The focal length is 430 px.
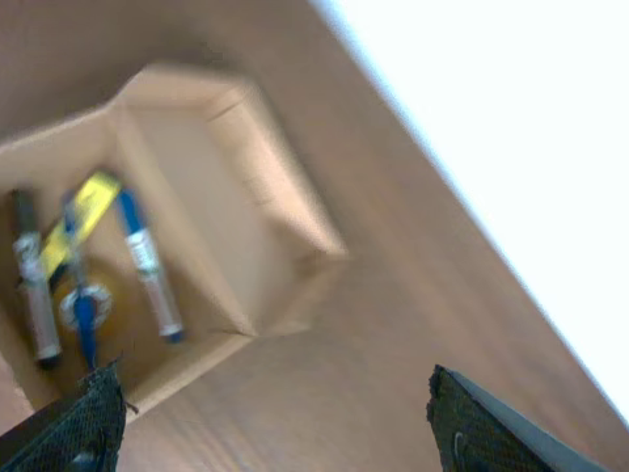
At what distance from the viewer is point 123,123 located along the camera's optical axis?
292mm

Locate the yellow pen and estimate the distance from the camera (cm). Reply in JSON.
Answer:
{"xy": [83, 224], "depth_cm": 34.7}

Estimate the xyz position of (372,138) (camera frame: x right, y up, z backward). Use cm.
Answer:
(6.7, 11.4, -50.4)

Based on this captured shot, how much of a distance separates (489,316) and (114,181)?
451 millimetres

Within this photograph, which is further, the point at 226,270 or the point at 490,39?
the point at 490,39

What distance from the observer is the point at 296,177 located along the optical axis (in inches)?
17.78

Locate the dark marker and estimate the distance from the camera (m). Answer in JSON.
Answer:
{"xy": [32, 283], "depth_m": 0.312}

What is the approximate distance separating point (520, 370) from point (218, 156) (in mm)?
446

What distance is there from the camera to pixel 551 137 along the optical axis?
0.432 meters

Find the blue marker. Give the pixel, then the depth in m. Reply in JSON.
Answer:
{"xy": [147, 268], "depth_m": 0.367}

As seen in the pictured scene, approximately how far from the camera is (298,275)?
43.2 centimetres

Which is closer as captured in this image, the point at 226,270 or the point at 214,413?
the point at 226,270

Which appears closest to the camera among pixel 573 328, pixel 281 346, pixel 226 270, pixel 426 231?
pixel 226 270

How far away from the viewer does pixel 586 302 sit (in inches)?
20.64

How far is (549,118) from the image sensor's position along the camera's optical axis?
1.387 feet

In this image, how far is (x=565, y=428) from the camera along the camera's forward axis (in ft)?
1.840

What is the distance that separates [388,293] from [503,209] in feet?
0.587

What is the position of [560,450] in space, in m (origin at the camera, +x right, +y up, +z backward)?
(0.035, -0.031, -0.064)

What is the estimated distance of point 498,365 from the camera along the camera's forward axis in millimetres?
530

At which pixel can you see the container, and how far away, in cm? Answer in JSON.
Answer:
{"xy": [219, 184], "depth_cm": 37.2}

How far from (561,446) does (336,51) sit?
0.503 meters
